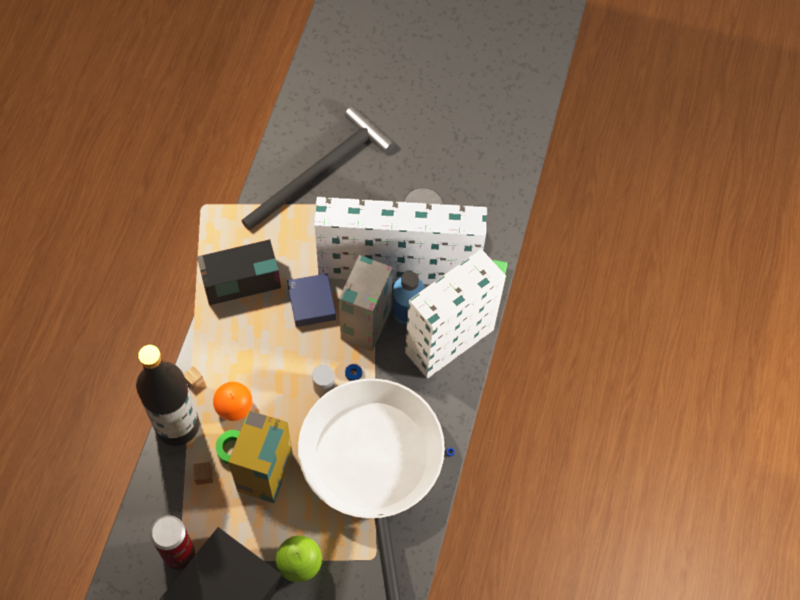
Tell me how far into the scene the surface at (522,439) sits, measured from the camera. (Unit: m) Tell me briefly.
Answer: About 2.78 m from the camera.
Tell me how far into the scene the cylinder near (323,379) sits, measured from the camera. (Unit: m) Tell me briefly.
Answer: About 2.11 m from the camera.
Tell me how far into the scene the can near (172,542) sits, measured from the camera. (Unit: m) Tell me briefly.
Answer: About 1.90 m from the camera.
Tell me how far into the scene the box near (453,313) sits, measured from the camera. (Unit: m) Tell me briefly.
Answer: About 1.99 m from the camera.
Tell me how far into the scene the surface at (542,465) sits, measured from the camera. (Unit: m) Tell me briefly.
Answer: About 2.75 m from the camera.
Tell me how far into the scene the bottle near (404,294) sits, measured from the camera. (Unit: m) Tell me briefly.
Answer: About 2.12 m from the camera.
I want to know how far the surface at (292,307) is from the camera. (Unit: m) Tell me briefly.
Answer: About 2.19 m.
